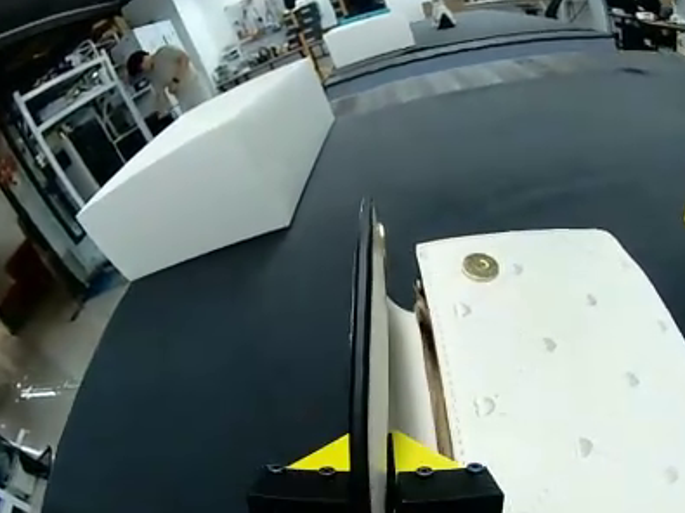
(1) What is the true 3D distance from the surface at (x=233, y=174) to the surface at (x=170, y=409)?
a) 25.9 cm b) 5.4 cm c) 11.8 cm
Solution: a
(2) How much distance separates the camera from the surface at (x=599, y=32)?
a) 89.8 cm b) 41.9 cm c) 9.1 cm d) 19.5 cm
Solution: a
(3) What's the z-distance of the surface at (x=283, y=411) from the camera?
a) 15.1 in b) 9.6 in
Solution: b
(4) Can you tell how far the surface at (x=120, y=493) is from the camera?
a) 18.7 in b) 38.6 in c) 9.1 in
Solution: c
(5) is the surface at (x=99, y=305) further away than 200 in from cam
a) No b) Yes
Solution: a
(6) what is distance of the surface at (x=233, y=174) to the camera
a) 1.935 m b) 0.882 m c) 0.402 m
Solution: c
